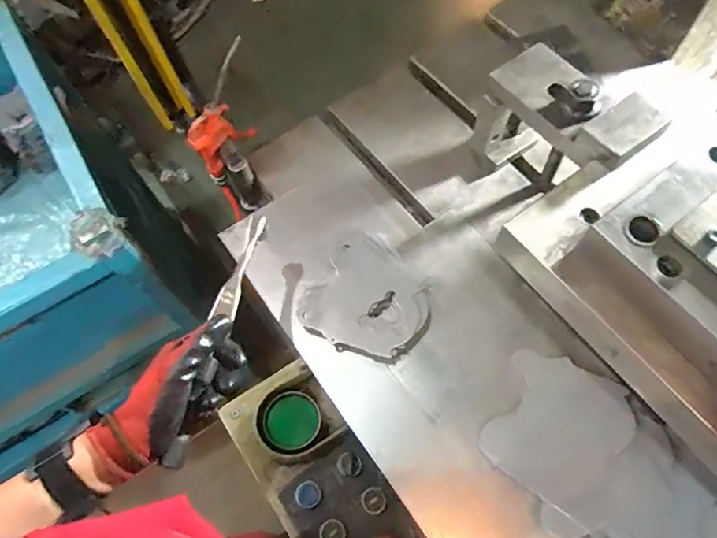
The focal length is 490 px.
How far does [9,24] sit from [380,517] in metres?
1.006

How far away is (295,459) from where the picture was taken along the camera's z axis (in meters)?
0.604

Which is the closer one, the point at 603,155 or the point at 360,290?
the point at 603,155

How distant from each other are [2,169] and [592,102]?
44.25 inches

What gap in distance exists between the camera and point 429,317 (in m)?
0.596

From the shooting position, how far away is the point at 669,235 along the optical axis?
0.413 meters

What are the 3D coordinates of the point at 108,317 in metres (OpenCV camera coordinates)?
(-0.478, 0.093, 0.941)

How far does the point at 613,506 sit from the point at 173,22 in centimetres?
228.4

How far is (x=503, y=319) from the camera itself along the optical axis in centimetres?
60.1

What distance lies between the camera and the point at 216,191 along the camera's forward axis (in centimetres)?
178.2

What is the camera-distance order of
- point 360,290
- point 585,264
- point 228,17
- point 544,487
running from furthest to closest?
point 228,17 → point 360,290 → point 544,487 → point 585,264

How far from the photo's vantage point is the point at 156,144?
5.389ft

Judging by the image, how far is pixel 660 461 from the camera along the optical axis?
19.26 inches

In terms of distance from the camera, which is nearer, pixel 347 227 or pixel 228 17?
pixel 347 227

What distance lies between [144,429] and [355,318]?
254 millimetres

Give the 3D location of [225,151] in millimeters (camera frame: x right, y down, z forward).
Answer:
(-186, -164, 692)

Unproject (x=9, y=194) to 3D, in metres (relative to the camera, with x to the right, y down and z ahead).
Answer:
(-0.740, -0.157, 1.048)

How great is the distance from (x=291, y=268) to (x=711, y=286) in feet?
1.459

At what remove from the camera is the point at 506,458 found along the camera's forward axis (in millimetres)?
525

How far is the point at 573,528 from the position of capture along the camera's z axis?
19.00 inches

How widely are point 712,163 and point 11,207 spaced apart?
1.206 meters

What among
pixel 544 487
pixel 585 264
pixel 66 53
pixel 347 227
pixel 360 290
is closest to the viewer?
pixel 585 264

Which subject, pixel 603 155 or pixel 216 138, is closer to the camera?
pixel 603 155
